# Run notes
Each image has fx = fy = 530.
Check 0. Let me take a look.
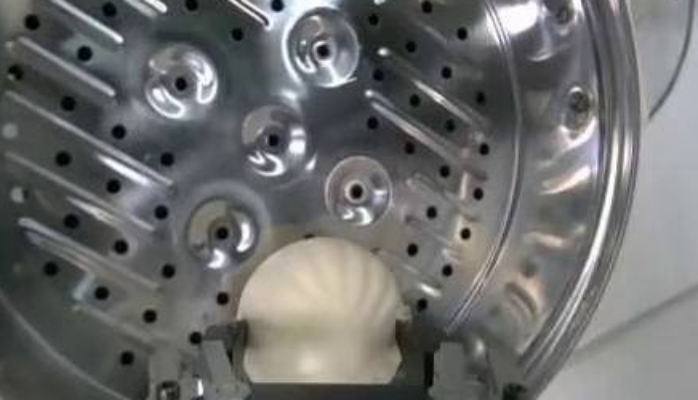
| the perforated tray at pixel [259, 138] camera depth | 25 cm |
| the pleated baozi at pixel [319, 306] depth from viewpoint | 23 cm |
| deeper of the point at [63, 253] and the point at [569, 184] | the point at [569, 184] |
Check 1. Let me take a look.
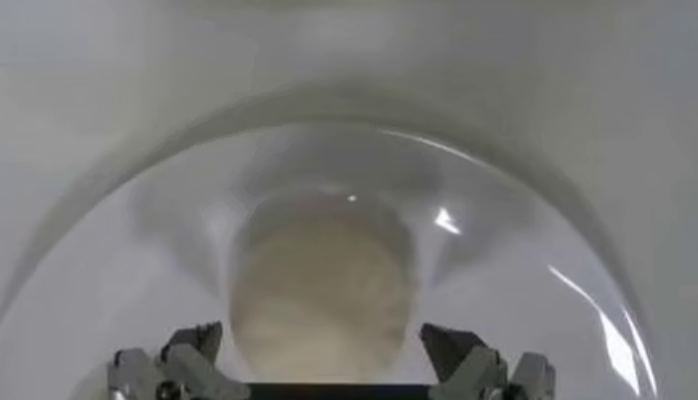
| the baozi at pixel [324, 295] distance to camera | 24 cm |
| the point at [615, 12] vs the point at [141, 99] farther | the point at [615, 12] |
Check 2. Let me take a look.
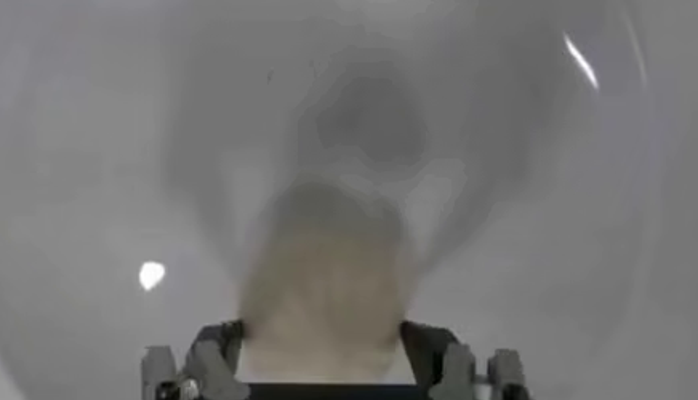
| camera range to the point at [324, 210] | 25 cm |
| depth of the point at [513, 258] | 27 cm |
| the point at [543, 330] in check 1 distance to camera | 26 cm |
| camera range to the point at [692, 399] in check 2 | 30 cm |
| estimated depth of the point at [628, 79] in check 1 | 28 cm |
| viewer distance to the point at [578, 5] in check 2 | 25 cm |
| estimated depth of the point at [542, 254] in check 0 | 27 cm |
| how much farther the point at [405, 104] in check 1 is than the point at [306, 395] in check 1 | 11 cm |
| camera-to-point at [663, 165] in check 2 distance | 28 cm |
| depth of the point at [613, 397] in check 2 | 29 cm |
